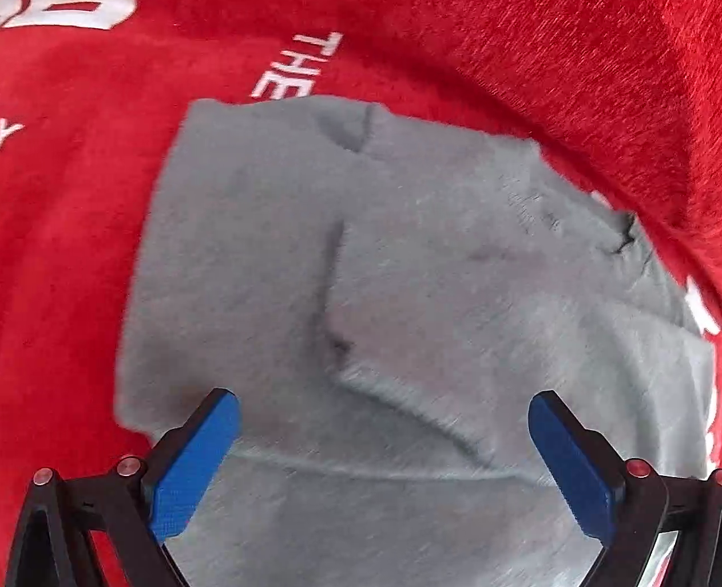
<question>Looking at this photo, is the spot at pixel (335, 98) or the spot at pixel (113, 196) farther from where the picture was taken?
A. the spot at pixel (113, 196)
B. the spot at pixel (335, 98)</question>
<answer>B</answer>
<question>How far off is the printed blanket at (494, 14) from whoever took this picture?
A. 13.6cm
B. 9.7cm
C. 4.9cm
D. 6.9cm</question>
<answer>A</answer>
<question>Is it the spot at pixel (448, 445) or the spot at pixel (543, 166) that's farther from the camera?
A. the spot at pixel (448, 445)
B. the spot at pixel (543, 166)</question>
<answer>B</answer>
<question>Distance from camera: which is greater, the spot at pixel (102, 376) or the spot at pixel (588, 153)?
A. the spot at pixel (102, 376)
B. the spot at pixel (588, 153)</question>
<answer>B</answer>
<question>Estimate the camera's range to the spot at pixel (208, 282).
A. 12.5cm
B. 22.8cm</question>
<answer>A</answer>
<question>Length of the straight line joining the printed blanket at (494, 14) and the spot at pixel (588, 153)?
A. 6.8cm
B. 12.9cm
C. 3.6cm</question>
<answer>B</answer>
